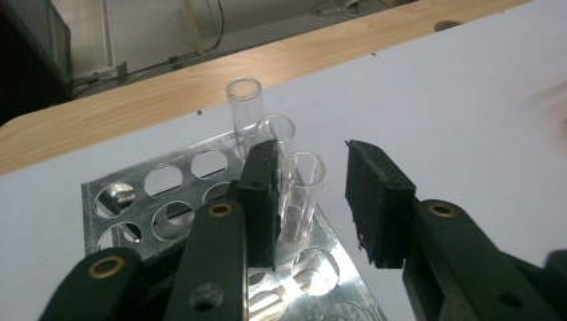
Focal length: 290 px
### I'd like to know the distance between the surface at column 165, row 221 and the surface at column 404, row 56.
30.1 cm

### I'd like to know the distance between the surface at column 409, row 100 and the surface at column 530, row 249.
15.1 cm

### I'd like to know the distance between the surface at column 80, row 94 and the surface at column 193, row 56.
54.8 cm

